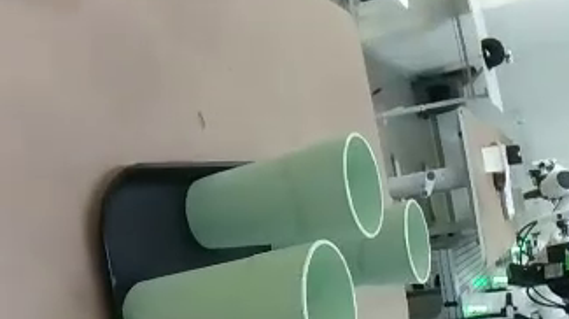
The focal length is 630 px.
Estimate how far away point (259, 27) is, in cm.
74.5
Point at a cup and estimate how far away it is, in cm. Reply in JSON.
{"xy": [275, 311], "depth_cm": 38.9}
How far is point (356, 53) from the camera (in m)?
1.073
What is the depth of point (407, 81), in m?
5.042
